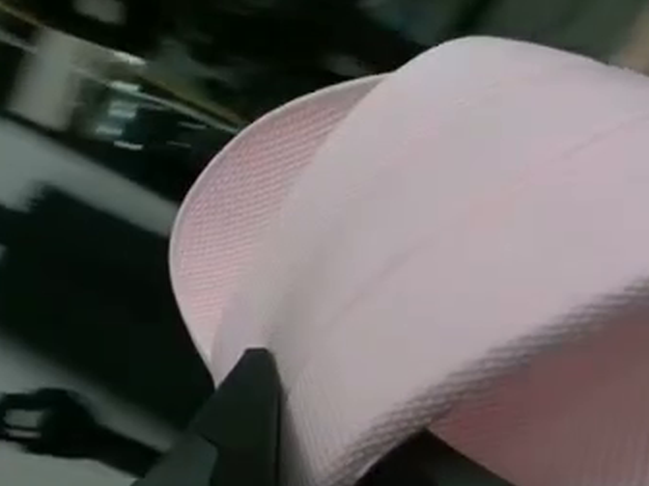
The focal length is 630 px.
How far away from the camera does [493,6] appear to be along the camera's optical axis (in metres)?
3.27

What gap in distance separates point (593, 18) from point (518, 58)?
2.97 m

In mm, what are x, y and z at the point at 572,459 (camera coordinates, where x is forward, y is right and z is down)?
(139, 52, 46)

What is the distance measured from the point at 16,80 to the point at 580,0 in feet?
9.77

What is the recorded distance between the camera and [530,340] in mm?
70

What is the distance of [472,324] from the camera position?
74mm

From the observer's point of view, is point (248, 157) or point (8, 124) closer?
point (248, 157)

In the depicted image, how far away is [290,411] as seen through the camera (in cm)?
8.4

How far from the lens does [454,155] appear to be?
103 mm

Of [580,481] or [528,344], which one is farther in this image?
[580,481]

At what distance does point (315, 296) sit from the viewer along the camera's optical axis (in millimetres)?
101

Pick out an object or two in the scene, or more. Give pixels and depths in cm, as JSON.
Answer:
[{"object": "slide", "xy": [310, 473], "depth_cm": 7.3}]

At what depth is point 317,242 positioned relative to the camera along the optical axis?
112 mm

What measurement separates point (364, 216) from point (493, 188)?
22 mm

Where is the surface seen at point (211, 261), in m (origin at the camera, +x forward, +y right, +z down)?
(0.153, -0.028, 0.005)

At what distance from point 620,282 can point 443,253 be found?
2.2 cm

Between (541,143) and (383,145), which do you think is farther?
(383,145)

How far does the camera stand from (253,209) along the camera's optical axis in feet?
0.51
